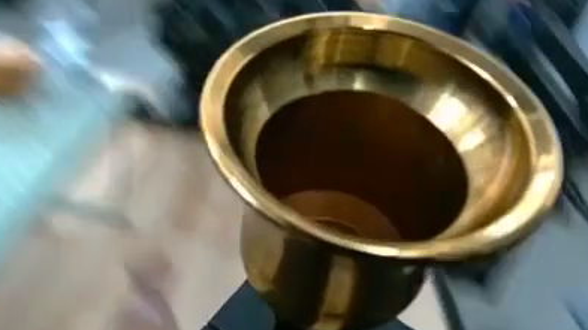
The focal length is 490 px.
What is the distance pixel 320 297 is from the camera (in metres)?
0.069

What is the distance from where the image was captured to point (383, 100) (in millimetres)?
90

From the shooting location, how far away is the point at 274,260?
0.071m

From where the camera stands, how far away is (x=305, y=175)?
3.84 inches

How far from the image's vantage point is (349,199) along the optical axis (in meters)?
0.100

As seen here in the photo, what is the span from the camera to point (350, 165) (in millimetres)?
98

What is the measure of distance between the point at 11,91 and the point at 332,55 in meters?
0.439

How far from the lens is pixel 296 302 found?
0.231ft

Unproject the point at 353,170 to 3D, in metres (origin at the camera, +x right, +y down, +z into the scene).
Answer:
(0.012, 0.001, 0.098)

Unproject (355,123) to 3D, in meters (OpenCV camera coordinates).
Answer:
(0.011, -0.008, 0.092)

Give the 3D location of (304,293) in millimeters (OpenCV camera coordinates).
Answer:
(1, 19, 69)

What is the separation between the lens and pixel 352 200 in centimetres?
10.0

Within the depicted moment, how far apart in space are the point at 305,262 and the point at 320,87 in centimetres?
3.6

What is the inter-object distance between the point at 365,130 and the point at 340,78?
1.1 cm

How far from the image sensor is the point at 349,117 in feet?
0.302
